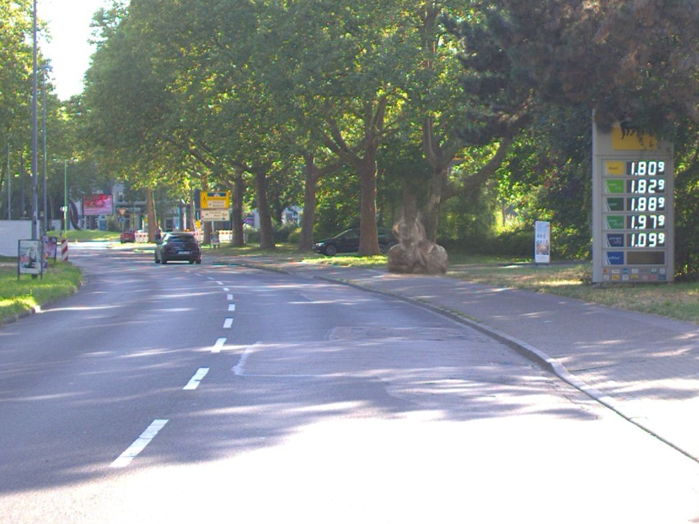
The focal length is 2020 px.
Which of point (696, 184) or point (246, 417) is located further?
point (696, 184)

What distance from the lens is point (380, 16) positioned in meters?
75.5

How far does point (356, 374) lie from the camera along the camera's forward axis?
67.7 ft

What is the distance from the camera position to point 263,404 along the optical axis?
16975 mm

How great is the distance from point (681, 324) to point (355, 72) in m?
50.6

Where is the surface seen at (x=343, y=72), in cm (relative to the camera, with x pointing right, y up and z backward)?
(-22, 693, -7457)

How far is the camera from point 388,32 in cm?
7531

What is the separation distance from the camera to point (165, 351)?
25.0 m

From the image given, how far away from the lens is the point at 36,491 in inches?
462

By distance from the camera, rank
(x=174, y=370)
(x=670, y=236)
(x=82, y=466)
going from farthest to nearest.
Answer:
(x=670, y=236)
(x=174, y=370)
(x=82, y=466)

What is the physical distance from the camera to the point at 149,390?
18818 mm

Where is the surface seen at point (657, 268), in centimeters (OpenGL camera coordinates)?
(671, -14, -4394)

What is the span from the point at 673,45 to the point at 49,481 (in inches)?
1176

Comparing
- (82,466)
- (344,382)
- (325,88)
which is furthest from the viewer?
(325,88)

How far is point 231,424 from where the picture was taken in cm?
1551

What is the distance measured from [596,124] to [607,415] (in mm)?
30073

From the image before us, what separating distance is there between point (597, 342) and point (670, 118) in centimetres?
1772

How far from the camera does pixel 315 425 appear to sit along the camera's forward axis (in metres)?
15.7

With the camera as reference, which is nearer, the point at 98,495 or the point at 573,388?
the point at 98,495

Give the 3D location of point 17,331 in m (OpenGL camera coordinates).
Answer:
(-4.90, -1.02, -30.13)

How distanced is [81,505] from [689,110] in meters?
33.0

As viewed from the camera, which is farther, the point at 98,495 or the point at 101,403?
the point at 101,403

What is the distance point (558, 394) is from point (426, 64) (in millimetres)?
54633
